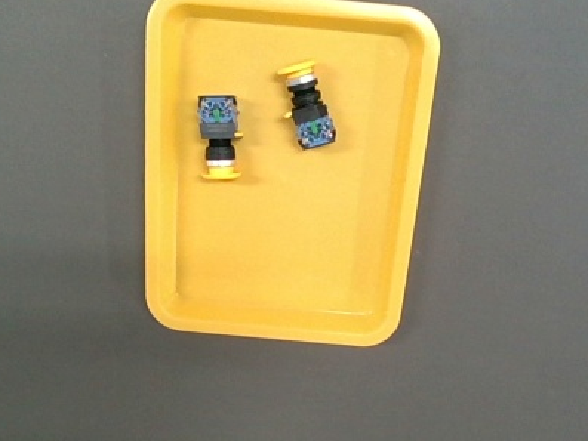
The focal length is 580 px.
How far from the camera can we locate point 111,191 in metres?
0.598

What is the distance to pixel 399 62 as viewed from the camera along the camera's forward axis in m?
0.557

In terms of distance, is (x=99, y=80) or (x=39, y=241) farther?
(x=39, y=241)

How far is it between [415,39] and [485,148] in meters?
0.129

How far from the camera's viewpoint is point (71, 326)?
25.00 inches

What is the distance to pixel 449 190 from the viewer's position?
58.6 centimetres

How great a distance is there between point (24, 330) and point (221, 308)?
228 mm

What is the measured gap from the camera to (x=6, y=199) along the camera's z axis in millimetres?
603

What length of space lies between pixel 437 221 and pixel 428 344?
0.459 ft

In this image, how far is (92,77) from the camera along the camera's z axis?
57.1 centimetres

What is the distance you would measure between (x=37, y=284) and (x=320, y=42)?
395 mm

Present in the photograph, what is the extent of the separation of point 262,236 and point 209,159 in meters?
0.101

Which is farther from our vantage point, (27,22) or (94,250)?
(94,250)

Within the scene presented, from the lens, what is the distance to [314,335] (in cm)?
60.6

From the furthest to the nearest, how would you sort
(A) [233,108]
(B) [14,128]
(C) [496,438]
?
(C) [496,438] > (B) [14,128] > (A) [233,108]

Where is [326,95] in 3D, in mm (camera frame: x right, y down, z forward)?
(32, -120, 567)

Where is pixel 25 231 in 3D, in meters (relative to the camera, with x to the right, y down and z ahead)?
(-0.286, 0.012, 0.611)

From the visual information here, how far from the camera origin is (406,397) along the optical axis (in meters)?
0.643

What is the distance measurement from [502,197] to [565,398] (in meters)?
0.253

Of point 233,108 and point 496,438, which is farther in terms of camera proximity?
point 496,438

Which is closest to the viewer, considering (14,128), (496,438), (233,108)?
(233,108)

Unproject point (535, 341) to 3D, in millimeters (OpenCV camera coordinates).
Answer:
(267, 134, 622)

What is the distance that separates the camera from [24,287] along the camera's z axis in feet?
2.054
